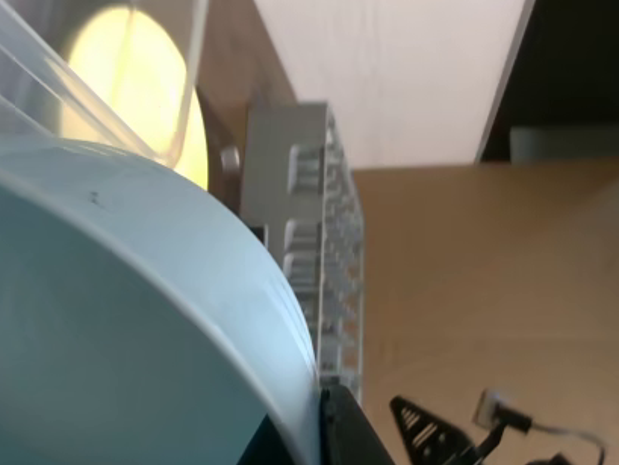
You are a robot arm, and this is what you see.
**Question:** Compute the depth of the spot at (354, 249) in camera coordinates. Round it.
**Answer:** Approx. 95 cm

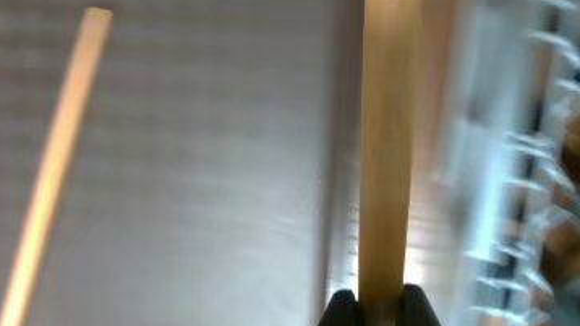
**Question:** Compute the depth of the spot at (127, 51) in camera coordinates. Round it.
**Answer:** Approx. 27 cm

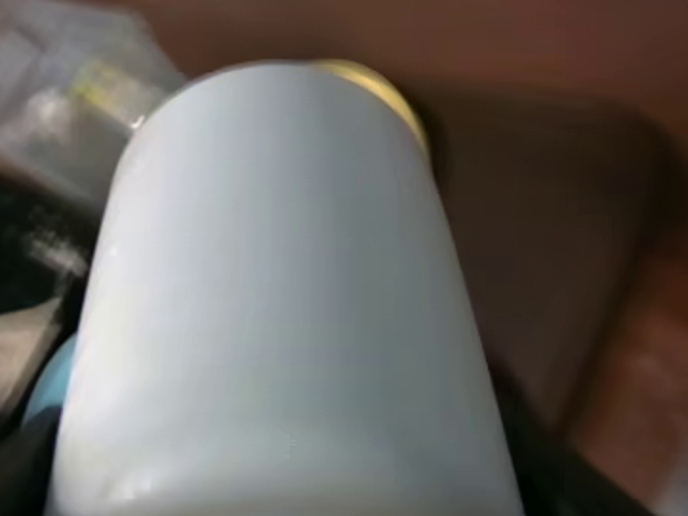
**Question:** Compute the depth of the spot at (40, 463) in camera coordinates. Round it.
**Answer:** Approx. 8 cm

